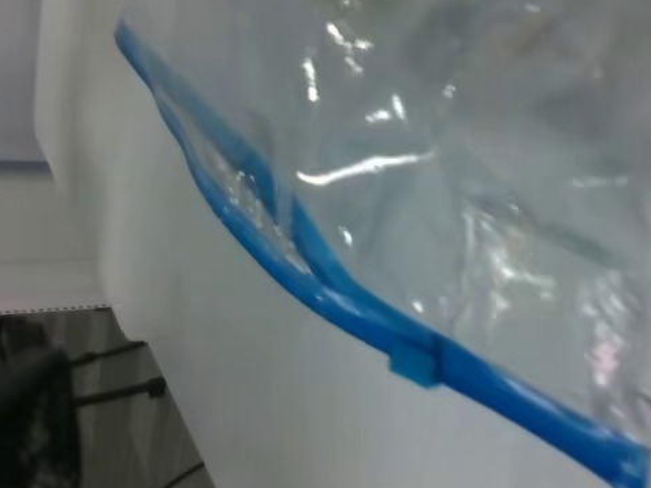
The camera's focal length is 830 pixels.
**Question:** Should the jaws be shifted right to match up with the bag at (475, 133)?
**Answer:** Yes

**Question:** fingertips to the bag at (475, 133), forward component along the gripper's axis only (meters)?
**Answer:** Close to 0.114 m.

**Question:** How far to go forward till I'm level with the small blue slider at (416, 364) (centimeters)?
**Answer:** About 3.7 cm along the axis.

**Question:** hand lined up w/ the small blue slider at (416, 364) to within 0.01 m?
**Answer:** No

